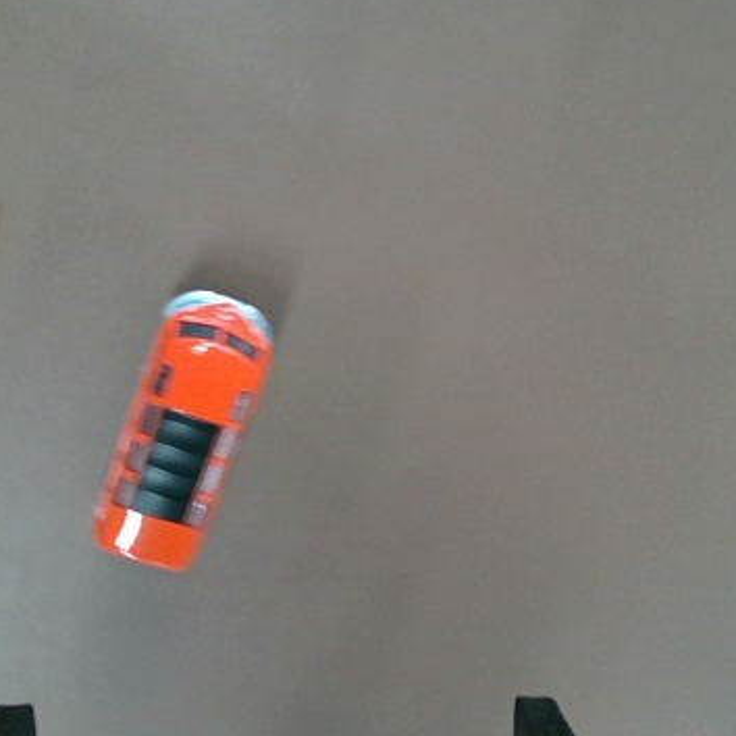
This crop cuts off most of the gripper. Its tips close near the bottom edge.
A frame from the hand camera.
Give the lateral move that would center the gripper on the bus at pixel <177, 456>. Left by 5.5 centimeters.
